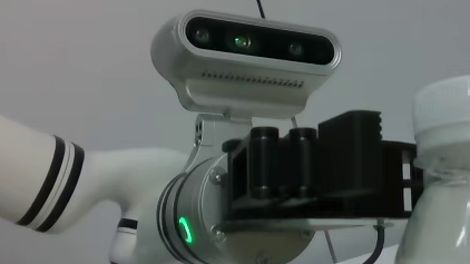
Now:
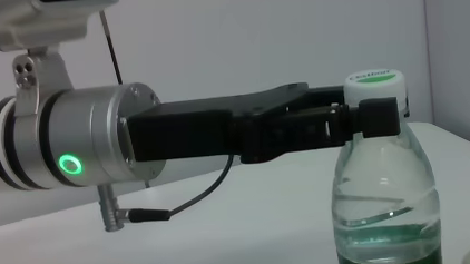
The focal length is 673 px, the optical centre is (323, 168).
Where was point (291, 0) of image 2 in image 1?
[465, 67]
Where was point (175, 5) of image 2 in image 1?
[352, 85]
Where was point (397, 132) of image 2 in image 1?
moved
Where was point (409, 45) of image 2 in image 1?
out of view
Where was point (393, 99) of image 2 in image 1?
moved
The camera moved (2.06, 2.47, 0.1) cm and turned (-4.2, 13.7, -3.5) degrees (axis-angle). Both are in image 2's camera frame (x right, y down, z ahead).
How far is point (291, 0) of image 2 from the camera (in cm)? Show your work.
Same point in image 1: (465, 67)
Lens distortion: small
Corrected for the turn = (465, 67) rotated by (4.2, -13.7, 3.5) degrees = (310, 22)
Disparity in y = 22 - 0 = 22 px
Pixels from centre = 22 - 168 = -146 px
Depth = (focal length × move down - pixels from centre × move ahead) / disparity = (673 × 2.47 - (-146) × 0.1) / 22 = (1662.31 - (-14.6)) / 22 = 1676.91 / 22 = 76.2 cm
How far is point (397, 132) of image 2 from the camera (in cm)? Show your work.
Same point in image 1: it moved, so can't triangulate
Depth ≈ 36.3 cm
